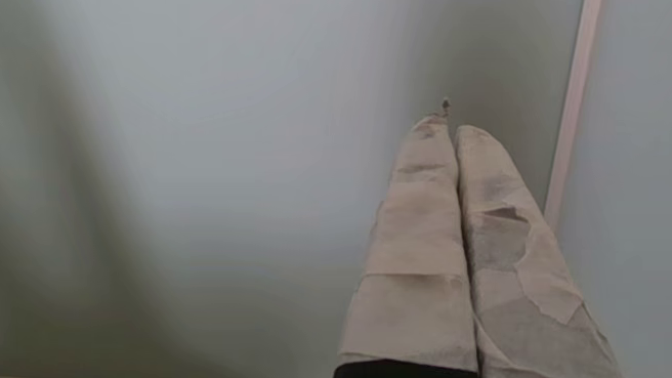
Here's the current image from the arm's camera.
Input: Is the spot at column 85, row 245 or the spot at column 273, row 32 the nearer one?
Output: spot at column 273, row 32
Input: Where along the depth axis is the spot at column 131, row 317, counting from the camera, in meters?
Output: 0.708
Input: What's the distance to the spot at column 323, row 147 from the camera position, in meters?
Output: 0.524
Input: What's the z-distance of the spot at column 663, row 233 from the camera, in meters?
Output: 0.536
Input: What's the depth of the spot at column 624, row 257 in this frame, in meters?
Output: 0.558
Input: How far does the spot at column 343, row 87 lie from the point of view of this shot, in meters?
Output: 0.488
Input: What distance is there between the spot at column 624, row 257 and the spot at column 663, row 233, in meters?
Output: 0.040
